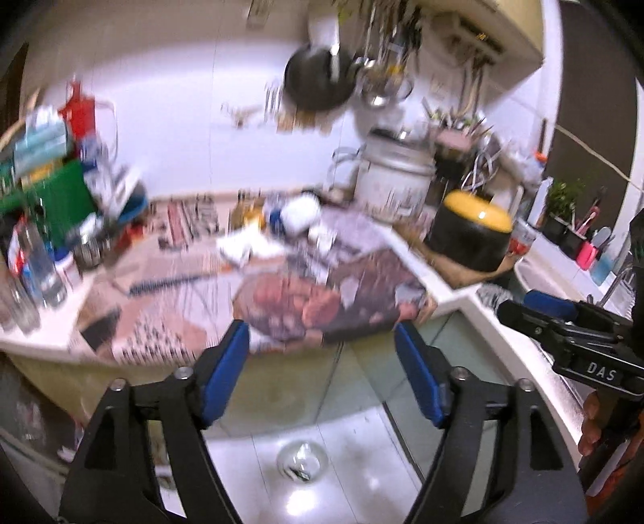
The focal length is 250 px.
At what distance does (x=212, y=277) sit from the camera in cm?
45.8

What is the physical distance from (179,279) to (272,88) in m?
0.584

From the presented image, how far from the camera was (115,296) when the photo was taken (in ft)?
1.185

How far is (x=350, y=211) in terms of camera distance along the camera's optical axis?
2.594ft

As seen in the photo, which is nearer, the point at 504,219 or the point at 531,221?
the point at 504,219

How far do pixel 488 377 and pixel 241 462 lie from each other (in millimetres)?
902

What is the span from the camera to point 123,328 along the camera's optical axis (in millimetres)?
315

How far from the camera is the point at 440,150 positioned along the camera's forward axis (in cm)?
75.3

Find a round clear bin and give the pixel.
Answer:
(302, 465)

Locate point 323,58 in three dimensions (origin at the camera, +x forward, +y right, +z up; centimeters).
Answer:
(50.9, 0.2, 54.8)

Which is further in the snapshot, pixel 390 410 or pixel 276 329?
pixel 390 410

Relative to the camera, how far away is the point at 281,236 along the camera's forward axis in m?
0.613

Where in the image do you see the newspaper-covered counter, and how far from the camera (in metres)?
(281, 297), 0.443 metres

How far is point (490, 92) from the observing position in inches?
28.92

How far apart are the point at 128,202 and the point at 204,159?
0.909ft

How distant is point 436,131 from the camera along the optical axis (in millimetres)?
722

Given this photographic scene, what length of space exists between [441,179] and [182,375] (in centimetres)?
93.6

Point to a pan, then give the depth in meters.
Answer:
(318,76), 0.547 meters

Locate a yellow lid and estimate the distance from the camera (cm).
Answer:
(477, 209), 52.9 cm

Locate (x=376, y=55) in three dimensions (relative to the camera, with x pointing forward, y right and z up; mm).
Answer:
(531, 157, 603)

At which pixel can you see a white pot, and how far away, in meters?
[392, 177], 0.647 meters

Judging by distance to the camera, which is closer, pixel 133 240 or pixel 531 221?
pixel 133 240
